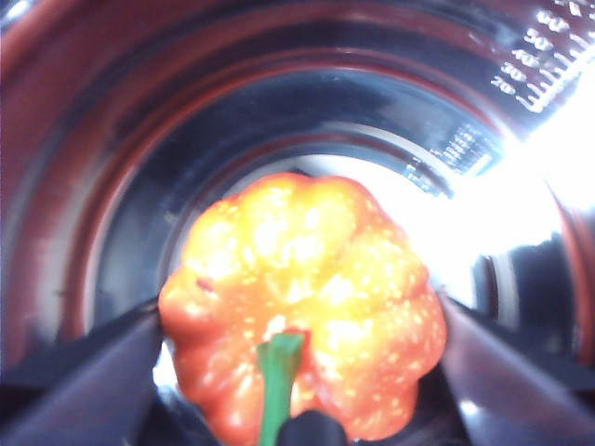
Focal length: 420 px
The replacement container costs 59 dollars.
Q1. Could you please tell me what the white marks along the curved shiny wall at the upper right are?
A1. A scale with numbers

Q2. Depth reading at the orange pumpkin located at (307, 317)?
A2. Roughly 10.3 centimeters

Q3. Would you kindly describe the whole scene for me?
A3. A glossy, ribbed orange-red pumpkin with a green stem sits inside a round, shiny container, seen from above. Blurry dark gripper fingers reach in from the lower left and right. Bright light glares off the container wall on the right.

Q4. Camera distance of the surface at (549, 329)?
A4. Roughly 14.6 centimeters

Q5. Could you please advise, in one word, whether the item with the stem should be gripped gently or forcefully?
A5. Gently

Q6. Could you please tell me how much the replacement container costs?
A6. 59 dollars

